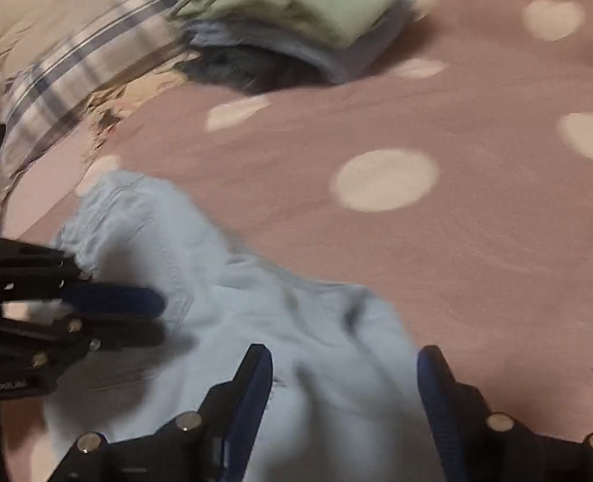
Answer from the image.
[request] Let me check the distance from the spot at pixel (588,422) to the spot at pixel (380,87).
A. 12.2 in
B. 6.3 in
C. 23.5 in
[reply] A. 12.2 in
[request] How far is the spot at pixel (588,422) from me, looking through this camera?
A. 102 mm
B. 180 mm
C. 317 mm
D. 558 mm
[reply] A. 102 mm
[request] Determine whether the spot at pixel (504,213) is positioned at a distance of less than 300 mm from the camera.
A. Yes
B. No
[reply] A. Yes
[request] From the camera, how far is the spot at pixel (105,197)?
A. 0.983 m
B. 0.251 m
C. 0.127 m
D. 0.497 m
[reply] B. 0.251 m
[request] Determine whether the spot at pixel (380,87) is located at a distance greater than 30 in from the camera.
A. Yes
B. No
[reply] B. No
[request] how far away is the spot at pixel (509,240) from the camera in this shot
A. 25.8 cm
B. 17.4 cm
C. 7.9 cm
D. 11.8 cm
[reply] B. 17.4 cm
